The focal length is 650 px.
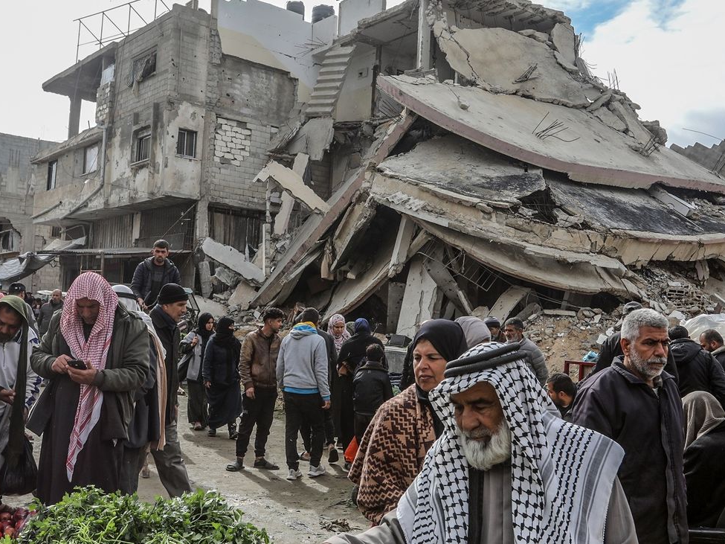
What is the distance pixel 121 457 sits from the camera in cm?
386

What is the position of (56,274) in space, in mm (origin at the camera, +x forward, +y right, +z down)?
(28945, -13550, 131)

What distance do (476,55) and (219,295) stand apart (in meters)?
9.64

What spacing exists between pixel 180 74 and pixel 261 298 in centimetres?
875

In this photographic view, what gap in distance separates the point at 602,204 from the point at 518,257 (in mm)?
2535

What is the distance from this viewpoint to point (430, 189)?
12355mm

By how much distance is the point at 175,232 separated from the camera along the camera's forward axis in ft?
72.3

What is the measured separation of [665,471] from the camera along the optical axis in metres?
2.97

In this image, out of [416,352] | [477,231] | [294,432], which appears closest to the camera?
[416,352]

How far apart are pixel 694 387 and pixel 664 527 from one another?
1.67m

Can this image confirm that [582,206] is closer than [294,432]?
No

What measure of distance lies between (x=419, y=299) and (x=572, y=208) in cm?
341

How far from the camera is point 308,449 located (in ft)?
24.6

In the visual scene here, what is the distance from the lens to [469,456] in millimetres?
1904

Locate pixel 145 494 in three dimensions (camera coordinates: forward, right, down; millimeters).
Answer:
(5877, -1954, 2000)

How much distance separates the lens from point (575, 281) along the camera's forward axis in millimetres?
11863

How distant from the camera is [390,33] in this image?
63.5ft

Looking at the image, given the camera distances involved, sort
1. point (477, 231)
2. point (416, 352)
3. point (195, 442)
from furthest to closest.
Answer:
point (477, 231), point (195, 442), point (416, 352)

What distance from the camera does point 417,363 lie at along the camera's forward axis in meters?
2.72

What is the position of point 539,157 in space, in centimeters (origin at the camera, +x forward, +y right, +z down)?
(1335, 361, -234)

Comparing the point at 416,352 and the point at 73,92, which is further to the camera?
the point at 73,92

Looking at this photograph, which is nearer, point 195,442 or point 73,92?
point 195,442

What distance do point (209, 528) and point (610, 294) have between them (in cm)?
1138
